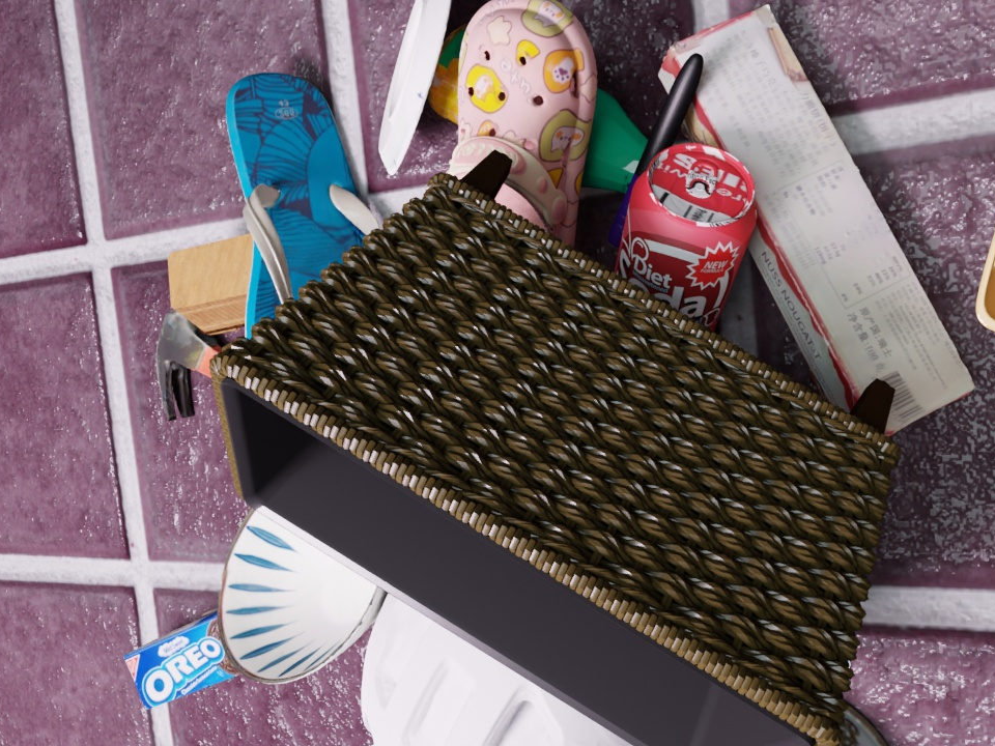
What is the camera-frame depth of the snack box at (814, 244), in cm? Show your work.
Edge pixels: (703, 29), (917, 421)
Real span across the line of sight ≈ 27.8 cm
Span in the image = sqrt((917 - 703)^2 + (421 - 29)^2) = 447 px
Focal length ≈ 950 px
Depth = focal length * real span / span in the image = 950 * 27.8 / 447 = 59.1 cm
